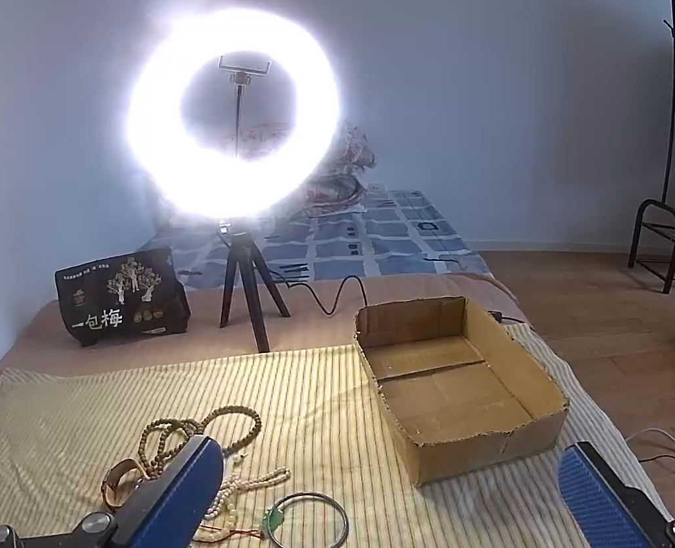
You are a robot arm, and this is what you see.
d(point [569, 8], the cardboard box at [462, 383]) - 1.99 meters
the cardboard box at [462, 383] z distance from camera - 0.46 meters
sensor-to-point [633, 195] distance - 1.76 meters
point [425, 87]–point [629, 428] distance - 1.55 meters
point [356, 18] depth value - 1.55 meters
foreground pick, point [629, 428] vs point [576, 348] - point [629, 428]
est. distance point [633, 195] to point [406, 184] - 1.28 meters
